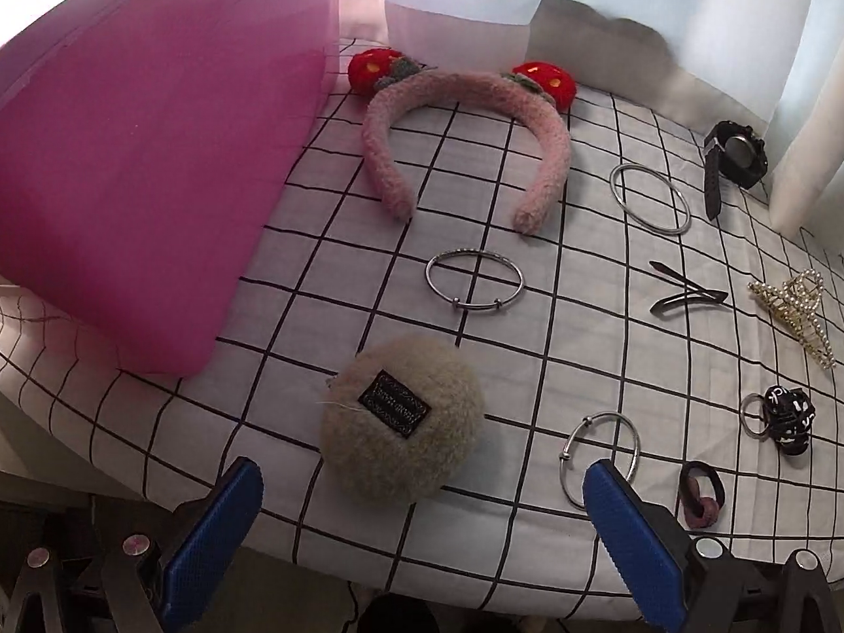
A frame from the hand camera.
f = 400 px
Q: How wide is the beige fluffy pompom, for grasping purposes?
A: Somewhere near 71 millimeters.
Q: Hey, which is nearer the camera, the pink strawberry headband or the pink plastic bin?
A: The pink plastic bin sits closer.
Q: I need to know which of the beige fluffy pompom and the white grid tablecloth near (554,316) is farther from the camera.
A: It would be the white grid tablecloth.
